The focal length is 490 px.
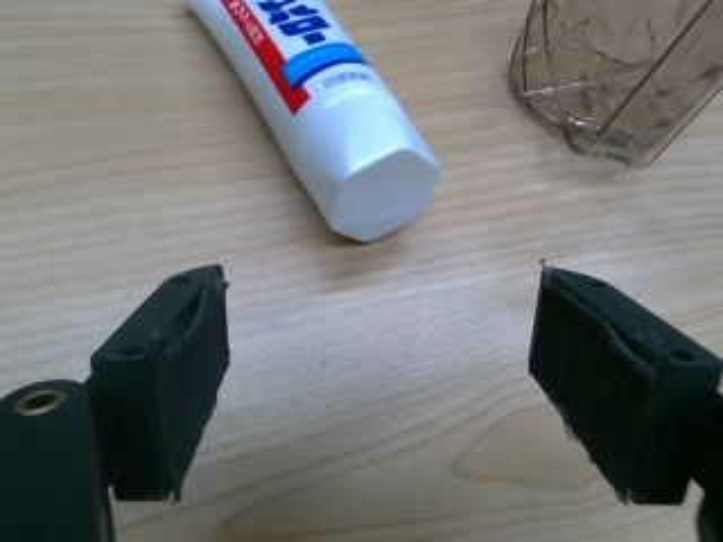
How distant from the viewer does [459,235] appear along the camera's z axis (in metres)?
0.17

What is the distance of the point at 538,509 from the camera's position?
0.13 metres

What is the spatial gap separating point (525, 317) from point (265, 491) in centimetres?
9.3

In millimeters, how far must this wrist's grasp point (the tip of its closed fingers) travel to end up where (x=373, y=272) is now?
45

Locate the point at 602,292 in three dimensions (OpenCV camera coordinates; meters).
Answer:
(0.043, 0.004, 0.089)

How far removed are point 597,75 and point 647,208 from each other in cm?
5.3

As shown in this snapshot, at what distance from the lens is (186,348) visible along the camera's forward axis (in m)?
0.08

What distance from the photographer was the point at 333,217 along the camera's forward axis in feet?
0.47

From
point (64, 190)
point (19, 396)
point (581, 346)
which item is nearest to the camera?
point (19, 396)

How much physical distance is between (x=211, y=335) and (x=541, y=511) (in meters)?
0.10

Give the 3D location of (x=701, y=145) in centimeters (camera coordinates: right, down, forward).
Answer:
(14.2, -5.2, 21.1)

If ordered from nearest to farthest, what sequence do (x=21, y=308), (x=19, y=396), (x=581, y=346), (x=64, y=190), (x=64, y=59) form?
(x=19, y=396) < (x=581, y=346) < (x=21, y=308) < (x=64, y=190) < (x=64, y=59)

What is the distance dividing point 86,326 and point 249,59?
0.10 meters

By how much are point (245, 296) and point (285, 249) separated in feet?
0.07

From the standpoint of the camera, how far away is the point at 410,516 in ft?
0.40

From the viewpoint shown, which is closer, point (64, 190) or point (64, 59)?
point (64, 190)

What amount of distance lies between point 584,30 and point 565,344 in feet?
0.43

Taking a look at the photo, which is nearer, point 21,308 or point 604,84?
point 21,308

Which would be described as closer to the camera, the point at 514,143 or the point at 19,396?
the point at 19,396

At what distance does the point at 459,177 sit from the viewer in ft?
0.61

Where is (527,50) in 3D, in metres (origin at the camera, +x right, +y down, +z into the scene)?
(0.066, -0.088, 0.199)

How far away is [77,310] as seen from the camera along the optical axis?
5.48 inches

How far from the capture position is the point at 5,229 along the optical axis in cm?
15.0

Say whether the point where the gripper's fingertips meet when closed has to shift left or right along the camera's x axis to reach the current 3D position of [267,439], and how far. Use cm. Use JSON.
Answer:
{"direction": "left", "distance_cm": 2.8}

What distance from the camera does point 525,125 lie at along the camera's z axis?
205 mm

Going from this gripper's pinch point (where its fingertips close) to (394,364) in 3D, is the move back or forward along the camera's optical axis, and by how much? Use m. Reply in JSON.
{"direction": "forward", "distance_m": 0.029}

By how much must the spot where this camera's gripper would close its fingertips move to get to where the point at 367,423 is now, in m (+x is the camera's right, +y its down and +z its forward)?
(-0.002, 0.034, 0.019)
